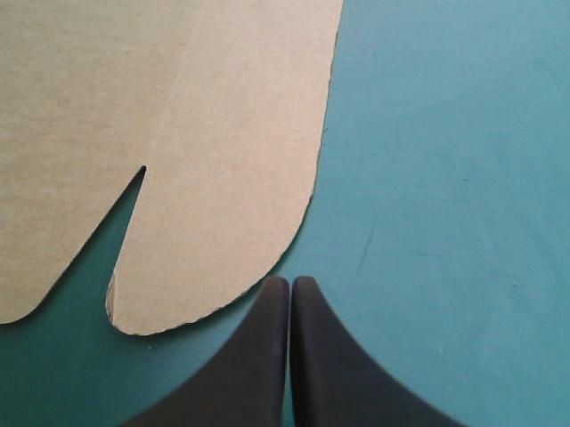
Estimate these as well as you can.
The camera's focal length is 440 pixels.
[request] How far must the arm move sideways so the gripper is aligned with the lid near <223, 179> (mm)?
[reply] Left by 37 mm
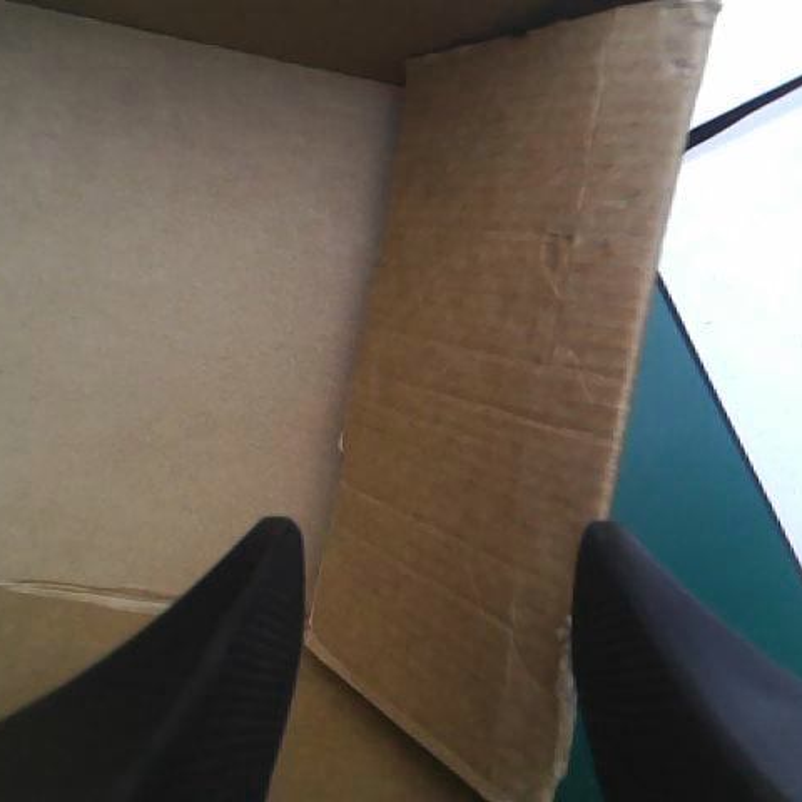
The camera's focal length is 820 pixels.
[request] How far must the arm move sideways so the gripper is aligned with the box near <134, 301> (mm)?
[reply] Left by 97 mm
